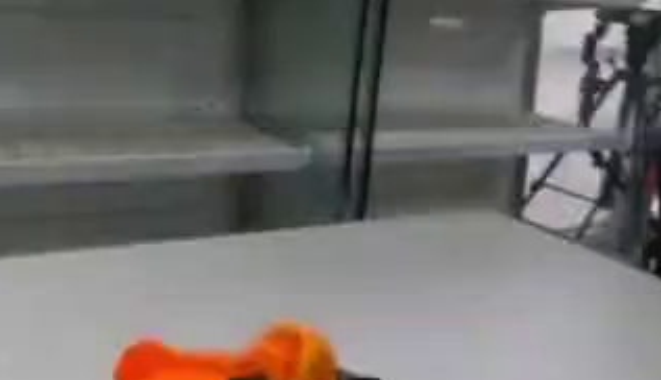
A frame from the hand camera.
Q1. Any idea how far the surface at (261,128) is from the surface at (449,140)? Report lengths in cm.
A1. 41.6 cm

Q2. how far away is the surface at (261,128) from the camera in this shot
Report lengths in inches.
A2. 59.7 in

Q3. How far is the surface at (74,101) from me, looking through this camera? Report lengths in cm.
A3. 143.2 cm

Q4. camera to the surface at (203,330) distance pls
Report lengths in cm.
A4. 46.6 cm

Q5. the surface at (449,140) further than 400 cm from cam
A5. No

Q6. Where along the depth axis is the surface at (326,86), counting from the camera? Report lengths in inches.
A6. 52.4 in

